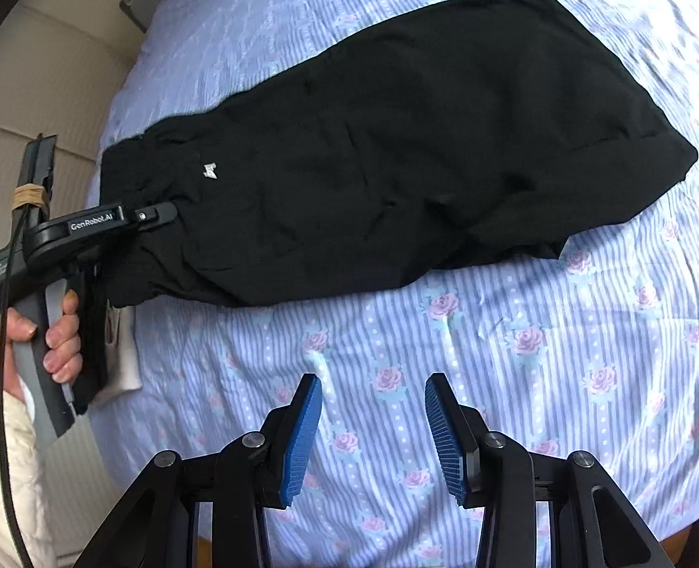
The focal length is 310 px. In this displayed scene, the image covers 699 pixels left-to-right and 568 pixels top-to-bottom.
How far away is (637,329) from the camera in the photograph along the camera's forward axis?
146 mm

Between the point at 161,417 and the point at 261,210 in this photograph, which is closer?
the point at 261,210

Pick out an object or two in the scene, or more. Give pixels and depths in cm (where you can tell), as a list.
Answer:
- black pants (393, 154)
- bed (519, 355): 18.4 cm

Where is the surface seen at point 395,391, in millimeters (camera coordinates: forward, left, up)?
(217, -33, -79)

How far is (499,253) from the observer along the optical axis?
0.190 meters

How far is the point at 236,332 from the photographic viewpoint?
0.283 meters

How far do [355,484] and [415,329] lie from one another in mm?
145

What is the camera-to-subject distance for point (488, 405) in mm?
190

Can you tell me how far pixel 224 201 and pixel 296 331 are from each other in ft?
0.414

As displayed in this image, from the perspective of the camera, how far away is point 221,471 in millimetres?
66

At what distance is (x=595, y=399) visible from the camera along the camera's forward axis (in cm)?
15.7

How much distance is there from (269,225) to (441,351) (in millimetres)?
158

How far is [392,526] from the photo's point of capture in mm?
212

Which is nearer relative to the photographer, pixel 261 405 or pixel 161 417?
pixel 261 405

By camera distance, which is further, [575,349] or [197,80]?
[197,80]

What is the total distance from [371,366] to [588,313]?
0.163 meters

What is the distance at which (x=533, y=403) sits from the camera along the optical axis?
175 mm

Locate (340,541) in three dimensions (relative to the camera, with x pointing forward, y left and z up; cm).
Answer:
(23.4, 1.4, -25.8)
